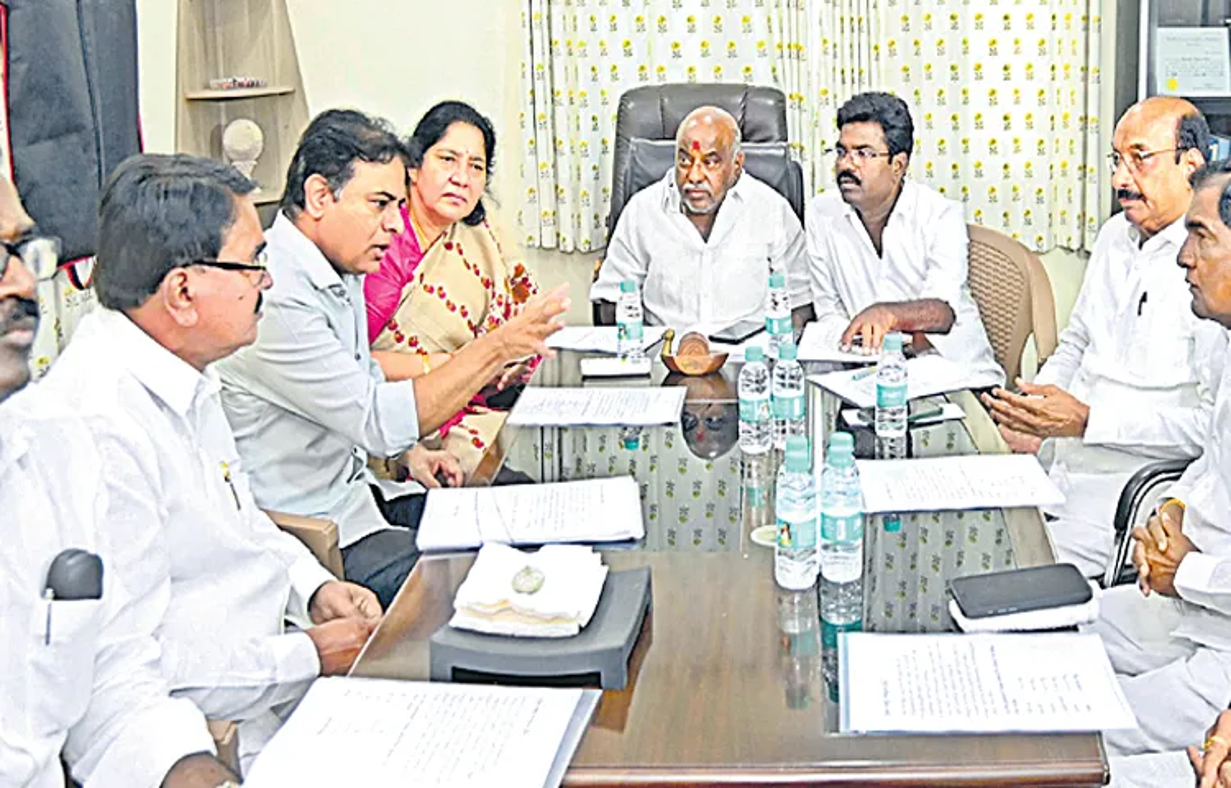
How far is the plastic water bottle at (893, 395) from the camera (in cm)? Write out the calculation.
Opposite edges: (890, 333), (890, 459)
Actual size: about 21.3 cm
Apparent size = 459 - 333 = 126 px
Focal length: about 1400 px
Depth = focal length * actual size / apparent size = 1400 * 21.3 / 126 = 236.7 cm
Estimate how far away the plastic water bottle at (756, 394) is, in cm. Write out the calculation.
Opposite edges: (753, 345), (755, 455)
Actual size: about 18.5 cm
Apparent size = sqrt((755 - 753)^2 + (455 - 345)^2) = 110 px
Depth = focal length * actual size / apparent size = 1400 * 18.5 / 110 = 235.5 cm
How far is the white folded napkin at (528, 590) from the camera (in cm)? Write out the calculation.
Opposite edges: (456, 592), (601, 594)
Actual size: about 16.1 cm
Apparent size = sqrt((601 - 456)^2 + (594 - 592)^2) = 145 px
Depth = focal length * actual size / apparent size = 1400 * 16.1 / 145 = 155.4 cm
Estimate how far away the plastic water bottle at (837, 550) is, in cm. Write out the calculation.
Opposite edges: (837, 431), (836, 700)
Actual size: about 33.0 cm
Apparent size = sqrt((837 - 836)^2 + (700 - 431)^2) = 269 px
Depth = focal length * actual size / apparent size = 1400 * 33.0 / 269 = 171.7 cm
